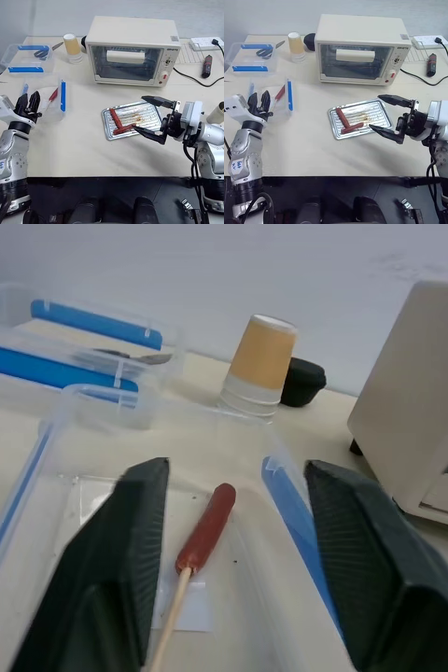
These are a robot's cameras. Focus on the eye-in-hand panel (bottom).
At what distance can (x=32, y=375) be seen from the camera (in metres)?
0.30

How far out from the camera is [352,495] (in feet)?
0.24

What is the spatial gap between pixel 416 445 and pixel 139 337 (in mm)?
326

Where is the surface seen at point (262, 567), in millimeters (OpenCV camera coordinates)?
(22, 72, 221)

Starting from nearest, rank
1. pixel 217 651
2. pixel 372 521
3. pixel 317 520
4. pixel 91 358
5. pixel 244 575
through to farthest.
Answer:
pixel 372 521
pixel 317 520
pixel 217 651
pixel 244 575
pixel 91 358

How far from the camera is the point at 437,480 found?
0.28 m

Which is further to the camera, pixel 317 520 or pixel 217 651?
pixel 217 651

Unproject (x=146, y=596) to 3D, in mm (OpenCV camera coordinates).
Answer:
(-15, 28, 70)

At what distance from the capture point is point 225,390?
44.4 centimetres

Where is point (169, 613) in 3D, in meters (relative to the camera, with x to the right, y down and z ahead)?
(-0.026, 0.079, 0.172)

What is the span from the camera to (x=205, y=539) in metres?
0.21

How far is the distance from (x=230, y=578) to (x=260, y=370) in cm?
26.5

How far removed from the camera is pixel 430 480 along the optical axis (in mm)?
281

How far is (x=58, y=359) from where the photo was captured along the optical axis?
0.30 metres

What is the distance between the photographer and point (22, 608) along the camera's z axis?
0.15m

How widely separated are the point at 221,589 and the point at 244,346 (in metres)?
0.29

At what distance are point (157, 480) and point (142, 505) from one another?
0.045ft

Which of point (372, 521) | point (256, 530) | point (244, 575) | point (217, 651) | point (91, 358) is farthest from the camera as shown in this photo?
point (91, 358)

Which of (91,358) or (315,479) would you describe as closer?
(315,479)

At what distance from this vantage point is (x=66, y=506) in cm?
21.4

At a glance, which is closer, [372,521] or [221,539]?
[372,521]

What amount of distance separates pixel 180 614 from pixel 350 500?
0.434ft

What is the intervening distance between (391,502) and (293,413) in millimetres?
421
